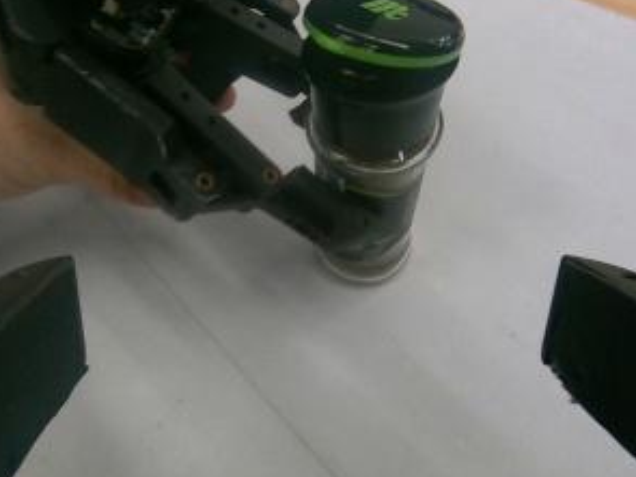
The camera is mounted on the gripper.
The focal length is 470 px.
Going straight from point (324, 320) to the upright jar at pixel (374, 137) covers 0.090 meters.
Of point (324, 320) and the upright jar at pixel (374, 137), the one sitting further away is point (324, 320).
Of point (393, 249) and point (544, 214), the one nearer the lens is point (393, 249).
